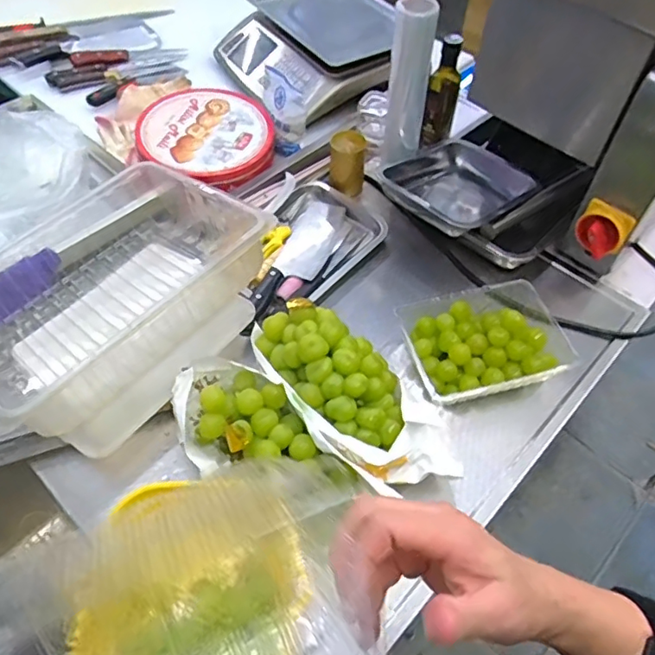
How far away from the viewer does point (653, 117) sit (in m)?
0.694

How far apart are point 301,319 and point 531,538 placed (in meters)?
1.117

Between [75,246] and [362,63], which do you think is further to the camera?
[362,63]

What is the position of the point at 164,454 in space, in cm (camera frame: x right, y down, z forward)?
(-20.3, 15.9, 68.7)

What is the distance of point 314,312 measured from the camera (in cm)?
66.1

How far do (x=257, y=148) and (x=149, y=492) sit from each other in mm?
599

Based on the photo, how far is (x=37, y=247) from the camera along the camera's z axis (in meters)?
0.708

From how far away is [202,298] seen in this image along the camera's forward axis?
2.037ft

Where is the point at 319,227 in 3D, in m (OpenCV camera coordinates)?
(-0.013, -0.162, 0.892)

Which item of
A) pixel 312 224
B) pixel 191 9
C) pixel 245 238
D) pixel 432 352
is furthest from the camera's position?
pixel 191 9

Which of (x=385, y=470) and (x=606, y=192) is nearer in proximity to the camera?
(x=385, y=470)

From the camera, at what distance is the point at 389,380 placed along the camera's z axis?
2.106 ft

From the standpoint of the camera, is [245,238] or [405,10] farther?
[405,10]

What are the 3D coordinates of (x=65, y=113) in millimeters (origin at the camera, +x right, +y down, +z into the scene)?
(-521, -425, 1094)

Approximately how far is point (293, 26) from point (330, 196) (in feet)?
1.480

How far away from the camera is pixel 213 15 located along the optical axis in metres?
1.334

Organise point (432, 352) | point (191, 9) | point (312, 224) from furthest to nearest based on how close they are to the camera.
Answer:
point (191, 9), point (312, 224), point (432, 352)

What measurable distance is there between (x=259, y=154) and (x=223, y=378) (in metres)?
0.431

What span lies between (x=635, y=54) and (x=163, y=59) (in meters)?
0.975

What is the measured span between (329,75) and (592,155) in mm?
521

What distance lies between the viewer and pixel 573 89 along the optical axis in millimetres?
721

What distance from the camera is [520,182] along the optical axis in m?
0.939

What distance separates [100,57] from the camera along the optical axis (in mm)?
1180
